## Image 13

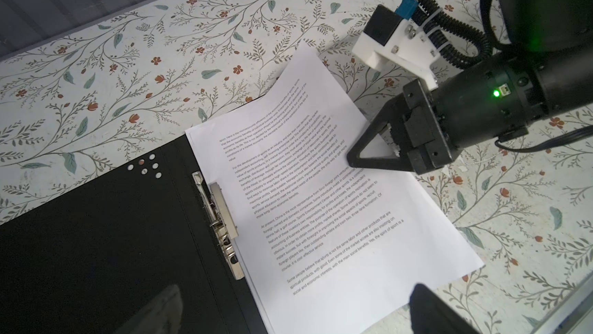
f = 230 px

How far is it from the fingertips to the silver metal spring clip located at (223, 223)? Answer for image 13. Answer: 0.200 m
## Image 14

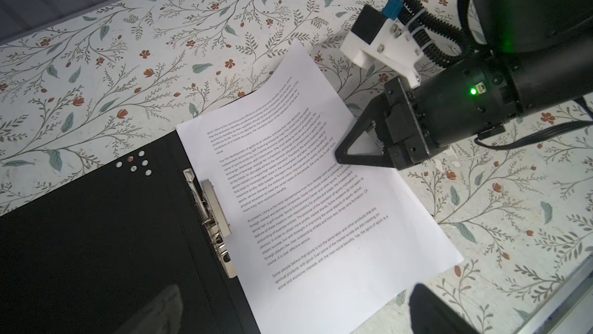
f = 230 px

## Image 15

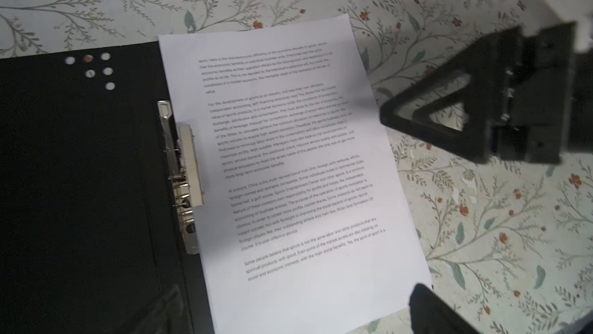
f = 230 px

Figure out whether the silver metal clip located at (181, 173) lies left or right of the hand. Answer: left
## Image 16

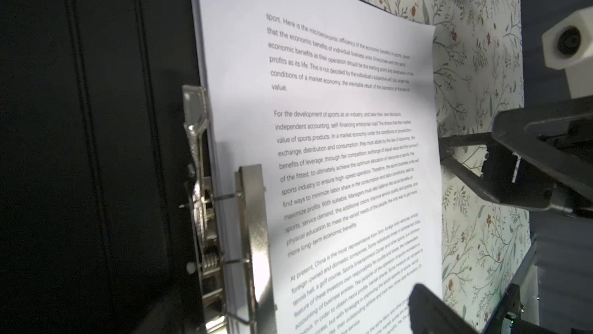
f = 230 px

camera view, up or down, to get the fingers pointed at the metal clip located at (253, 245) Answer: up
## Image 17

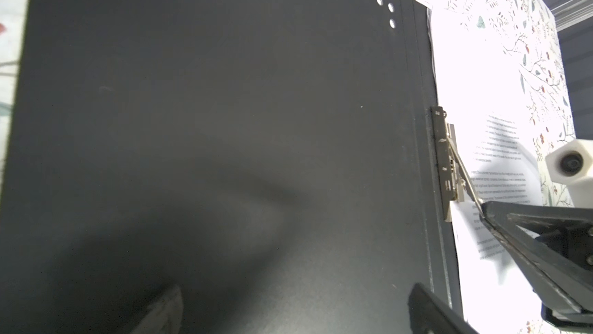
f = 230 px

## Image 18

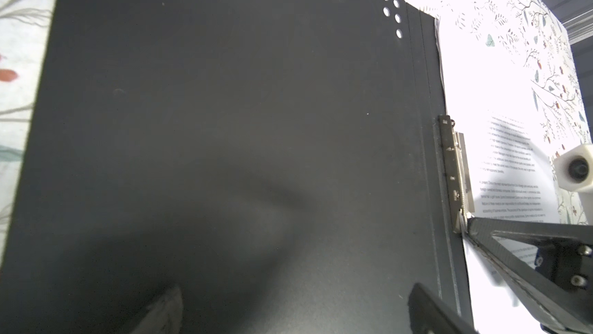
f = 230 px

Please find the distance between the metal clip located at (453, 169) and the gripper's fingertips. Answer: 0.183 m
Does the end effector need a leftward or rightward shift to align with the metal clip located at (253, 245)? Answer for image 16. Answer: left
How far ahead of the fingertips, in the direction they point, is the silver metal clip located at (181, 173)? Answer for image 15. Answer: 0.124 m
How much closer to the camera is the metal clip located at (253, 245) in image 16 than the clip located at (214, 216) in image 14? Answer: 0.165 m
